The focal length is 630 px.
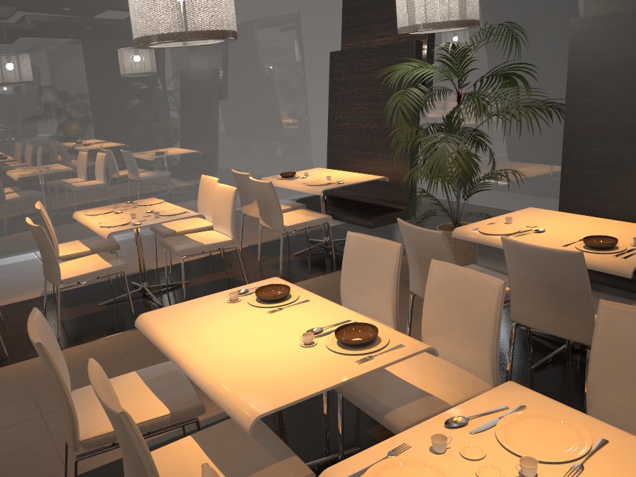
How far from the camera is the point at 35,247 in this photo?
7.02 m

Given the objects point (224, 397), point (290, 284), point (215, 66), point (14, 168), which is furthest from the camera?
point (215, 66)

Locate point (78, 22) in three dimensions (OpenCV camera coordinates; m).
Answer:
(-2.70, -2.42, 6.81)

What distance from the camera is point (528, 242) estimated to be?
351 centimetres

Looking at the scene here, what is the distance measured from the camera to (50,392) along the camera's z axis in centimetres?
383

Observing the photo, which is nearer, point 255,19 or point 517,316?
point 517,316

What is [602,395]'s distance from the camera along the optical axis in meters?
2.26

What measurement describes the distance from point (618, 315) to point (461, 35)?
5.46 m

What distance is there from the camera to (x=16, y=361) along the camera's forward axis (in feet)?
14.1

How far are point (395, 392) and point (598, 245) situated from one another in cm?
143

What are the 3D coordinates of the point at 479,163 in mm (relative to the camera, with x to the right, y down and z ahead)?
(1857, -863, 7219)

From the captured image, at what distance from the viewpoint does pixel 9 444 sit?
331cm

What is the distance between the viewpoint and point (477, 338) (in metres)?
2.62

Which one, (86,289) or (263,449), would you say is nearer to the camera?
(263,449)

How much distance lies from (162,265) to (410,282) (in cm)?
323

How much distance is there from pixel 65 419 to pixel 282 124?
646 cm

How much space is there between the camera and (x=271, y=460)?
2.19m

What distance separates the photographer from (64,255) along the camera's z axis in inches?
203

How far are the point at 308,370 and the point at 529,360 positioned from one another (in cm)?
198

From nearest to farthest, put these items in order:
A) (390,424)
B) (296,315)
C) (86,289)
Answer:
1. (390,424)
2. (296,315)
3. (86,289)

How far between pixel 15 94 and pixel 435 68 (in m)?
4.46

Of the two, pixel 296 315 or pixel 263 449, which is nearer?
pixel 263 449

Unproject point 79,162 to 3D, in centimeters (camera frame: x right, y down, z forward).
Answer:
(-275, -87, 710)
